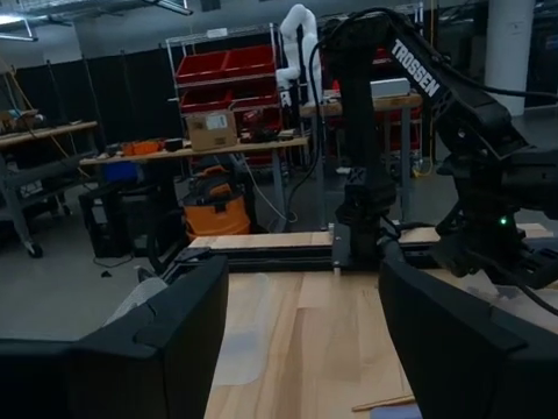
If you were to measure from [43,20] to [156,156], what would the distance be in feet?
10.941

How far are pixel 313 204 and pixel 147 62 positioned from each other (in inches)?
105.19

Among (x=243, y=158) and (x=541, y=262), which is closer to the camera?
(x=541, y=262)

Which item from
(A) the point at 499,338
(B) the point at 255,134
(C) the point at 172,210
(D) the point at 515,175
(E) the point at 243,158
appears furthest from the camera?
(E) the point at 243,158

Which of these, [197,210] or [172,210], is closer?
[197,210]

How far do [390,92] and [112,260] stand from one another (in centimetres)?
246.6

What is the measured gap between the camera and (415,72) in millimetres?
495

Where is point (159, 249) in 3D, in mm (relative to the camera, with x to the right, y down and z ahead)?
(-928, 312, 2920)

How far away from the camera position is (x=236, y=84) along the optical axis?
12.029 ft

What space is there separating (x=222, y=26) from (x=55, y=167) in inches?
104.28

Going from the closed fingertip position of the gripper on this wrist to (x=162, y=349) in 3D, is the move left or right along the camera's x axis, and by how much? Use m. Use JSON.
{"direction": "left", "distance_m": 0.027}

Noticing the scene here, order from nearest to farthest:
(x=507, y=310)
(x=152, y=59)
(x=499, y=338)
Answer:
(x=499, y=338) → (x=507, y=310) → (x=152, y=59)

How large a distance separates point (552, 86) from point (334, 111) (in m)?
4.073

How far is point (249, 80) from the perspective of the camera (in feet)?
11.862

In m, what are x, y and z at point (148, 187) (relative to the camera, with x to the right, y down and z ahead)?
(-1.031, -0.169, 2.957)

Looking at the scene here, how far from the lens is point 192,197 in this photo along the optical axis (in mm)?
2837

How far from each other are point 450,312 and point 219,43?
4.900 meters

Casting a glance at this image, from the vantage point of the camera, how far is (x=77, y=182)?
382.9 centimetres

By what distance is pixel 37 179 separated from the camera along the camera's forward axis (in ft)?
11.413

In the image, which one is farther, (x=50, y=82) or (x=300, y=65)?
(x=50, y=82)

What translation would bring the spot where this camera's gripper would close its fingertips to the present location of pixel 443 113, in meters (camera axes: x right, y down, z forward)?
(0.191, -0.137, 0.349)

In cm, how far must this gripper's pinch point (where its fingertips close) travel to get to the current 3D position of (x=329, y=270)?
59.9

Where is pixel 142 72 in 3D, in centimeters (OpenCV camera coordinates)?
(-160.0, -159.9, 438.9)

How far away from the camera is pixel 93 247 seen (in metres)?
3.115

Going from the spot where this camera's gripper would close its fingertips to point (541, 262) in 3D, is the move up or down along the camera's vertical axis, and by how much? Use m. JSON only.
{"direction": "down", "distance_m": 0.041}

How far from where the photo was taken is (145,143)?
3105 mm

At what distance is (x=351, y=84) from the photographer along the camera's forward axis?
59.5 cm
